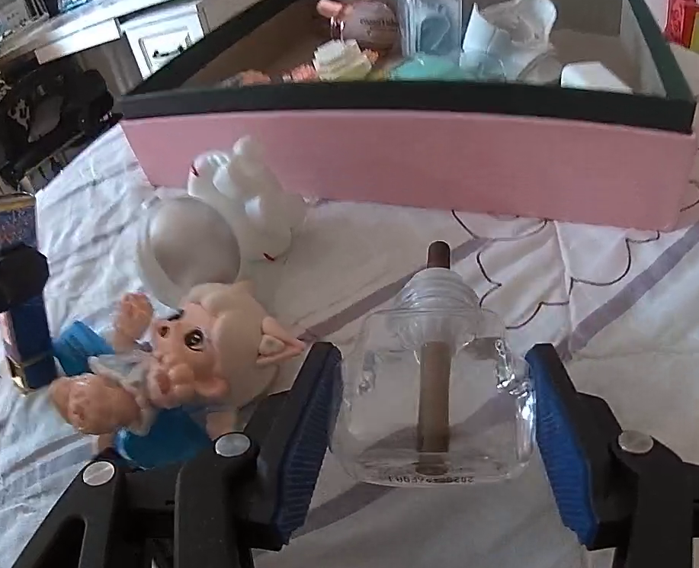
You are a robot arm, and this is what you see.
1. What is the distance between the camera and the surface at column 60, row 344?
Roughly 16.9 centimetres from the viewpoint.
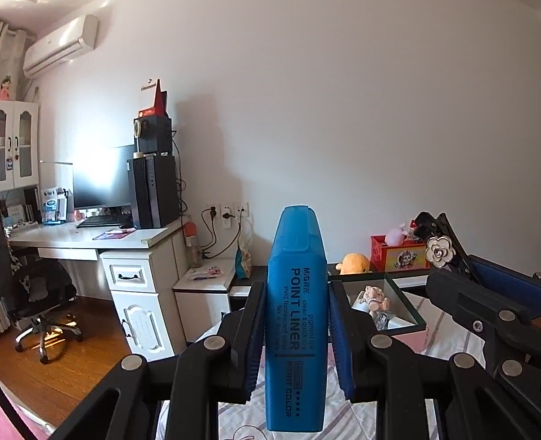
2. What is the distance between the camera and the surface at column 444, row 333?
Roughly 40.6 centimetres from the viewpoint.
